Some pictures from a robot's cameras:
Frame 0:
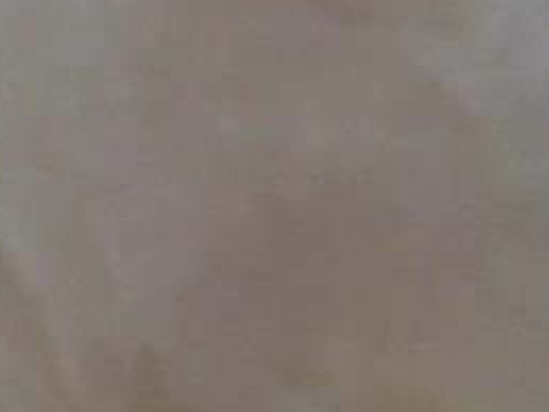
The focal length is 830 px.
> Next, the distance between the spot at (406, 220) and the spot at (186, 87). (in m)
0.026 m
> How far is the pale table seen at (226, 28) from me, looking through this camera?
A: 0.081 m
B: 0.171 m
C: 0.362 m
A
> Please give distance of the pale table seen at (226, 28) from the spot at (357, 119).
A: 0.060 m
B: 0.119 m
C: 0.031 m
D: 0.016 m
D
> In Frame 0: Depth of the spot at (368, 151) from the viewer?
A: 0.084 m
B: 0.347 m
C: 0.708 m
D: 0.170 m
A
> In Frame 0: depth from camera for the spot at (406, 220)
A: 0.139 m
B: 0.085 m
B
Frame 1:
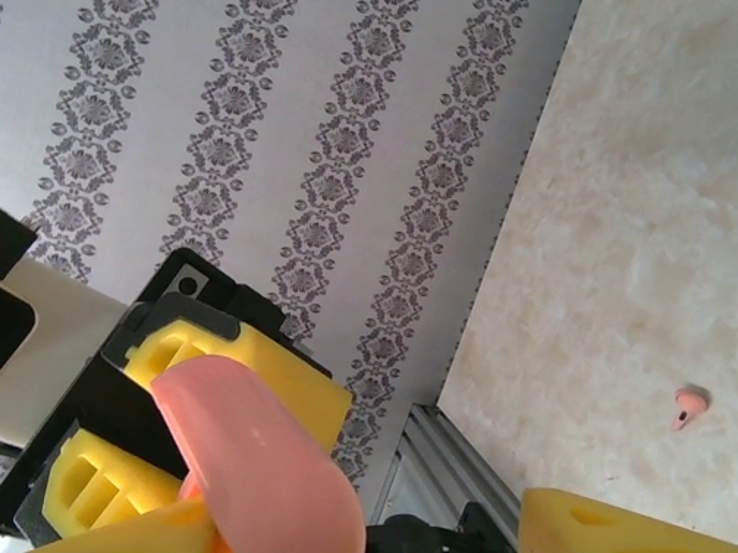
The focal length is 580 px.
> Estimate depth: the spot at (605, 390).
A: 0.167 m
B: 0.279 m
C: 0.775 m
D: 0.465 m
D
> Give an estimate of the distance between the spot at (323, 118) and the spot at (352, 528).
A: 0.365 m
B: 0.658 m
B
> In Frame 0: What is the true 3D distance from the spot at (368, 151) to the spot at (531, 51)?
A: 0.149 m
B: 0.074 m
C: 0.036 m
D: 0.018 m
D
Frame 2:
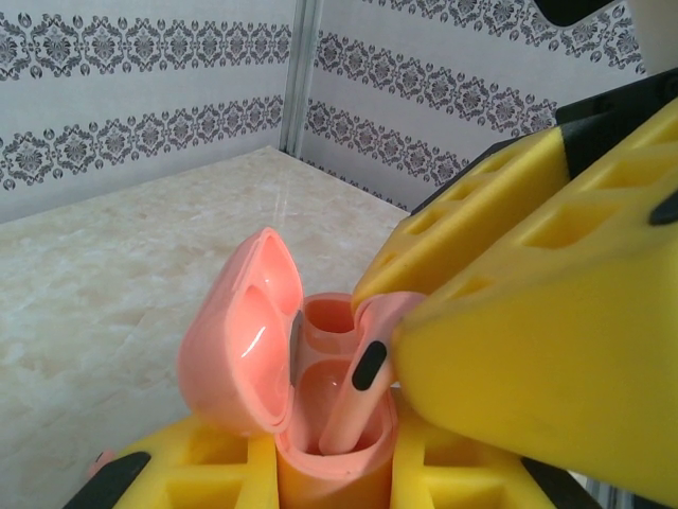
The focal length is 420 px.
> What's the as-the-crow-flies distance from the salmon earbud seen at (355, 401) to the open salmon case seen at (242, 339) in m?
0.021 m
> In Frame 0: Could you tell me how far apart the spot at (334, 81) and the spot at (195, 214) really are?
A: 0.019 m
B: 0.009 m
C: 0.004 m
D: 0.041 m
A
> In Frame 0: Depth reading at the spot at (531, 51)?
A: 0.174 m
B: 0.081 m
B
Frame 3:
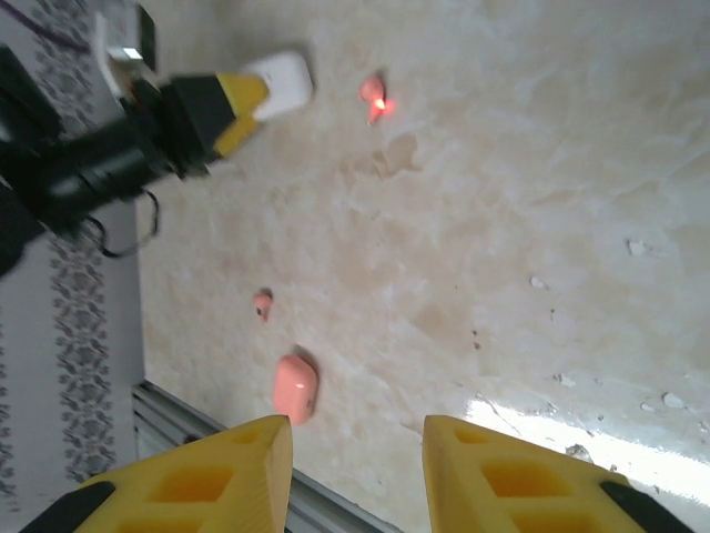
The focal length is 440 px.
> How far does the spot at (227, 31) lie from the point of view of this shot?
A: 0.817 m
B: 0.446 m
B
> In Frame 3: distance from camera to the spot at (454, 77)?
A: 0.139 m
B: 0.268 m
B
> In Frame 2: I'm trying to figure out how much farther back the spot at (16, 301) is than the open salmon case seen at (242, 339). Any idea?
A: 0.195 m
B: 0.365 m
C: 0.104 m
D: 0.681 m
B
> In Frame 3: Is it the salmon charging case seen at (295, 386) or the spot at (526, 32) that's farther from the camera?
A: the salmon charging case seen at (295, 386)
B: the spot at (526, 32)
A
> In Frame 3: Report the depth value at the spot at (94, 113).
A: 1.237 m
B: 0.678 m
B
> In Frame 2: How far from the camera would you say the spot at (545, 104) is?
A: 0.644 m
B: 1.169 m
A
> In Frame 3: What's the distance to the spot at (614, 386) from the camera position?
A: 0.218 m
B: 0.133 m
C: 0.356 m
A
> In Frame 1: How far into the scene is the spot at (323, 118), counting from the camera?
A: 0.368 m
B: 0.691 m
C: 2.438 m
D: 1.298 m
B
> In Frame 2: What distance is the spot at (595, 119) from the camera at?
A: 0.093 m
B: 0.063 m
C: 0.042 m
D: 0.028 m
A
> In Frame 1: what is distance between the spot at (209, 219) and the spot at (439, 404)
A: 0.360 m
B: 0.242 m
A
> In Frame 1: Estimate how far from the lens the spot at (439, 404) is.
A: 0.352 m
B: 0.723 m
B
